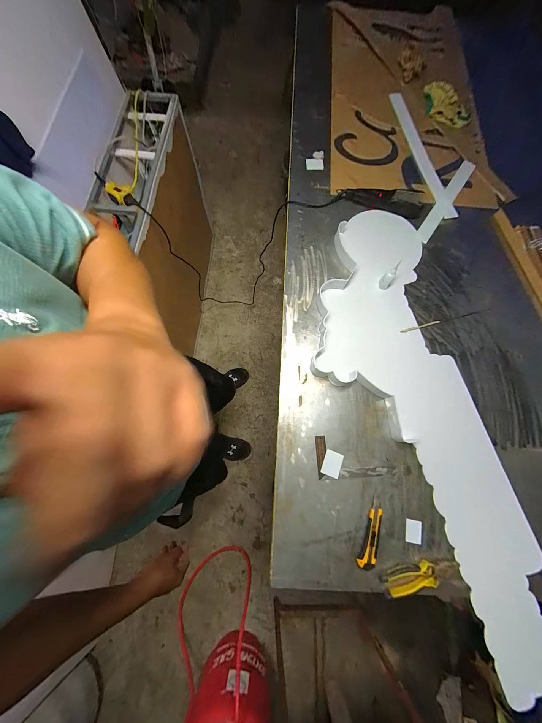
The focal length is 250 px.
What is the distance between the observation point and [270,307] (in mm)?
1662

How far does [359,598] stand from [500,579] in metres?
0.952

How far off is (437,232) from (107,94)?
52.72 inches

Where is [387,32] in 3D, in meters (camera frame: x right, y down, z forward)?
(0.594, -1.686, 1.257)

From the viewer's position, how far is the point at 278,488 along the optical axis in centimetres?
65.6

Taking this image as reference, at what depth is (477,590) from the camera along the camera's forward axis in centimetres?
60.1

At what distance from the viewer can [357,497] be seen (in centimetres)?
65.0

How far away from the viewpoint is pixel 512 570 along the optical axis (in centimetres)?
60.1

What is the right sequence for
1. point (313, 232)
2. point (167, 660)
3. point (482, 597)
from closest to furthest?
point (482, 597), point (313, 232), point (167, 660)

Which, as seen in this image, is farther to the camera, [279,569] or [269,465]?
[269,465]

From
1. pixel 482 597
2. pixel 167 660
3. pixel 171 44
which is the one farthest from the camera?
pixel 171 44

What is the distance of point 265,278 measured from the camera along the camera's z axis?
1.683 meters

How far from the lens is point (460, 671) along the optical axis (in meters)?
1.043

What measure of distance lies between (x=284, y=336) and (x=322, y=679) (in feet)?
5.085

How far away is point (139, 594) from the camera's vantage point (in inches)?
17.61

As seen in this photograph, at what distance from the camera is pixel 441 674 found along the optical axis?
3.513 feet

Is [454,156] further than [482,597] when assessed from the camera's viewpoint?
Yes

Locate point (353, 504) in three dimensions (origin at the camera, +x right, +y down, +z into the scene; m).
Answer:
(0.218, 0.376, 0.646)

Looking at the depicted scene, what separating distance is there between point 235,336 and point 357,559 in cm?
125.8

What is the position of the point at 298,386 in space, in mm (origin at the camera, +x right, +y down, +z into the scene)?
(81, 73, 731)

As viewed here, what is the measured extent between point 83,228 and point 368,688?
1.845 metres

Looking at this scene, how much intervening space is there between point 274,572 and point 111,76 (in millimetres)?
1770

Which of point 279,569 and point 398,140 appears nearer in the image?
point 279,569
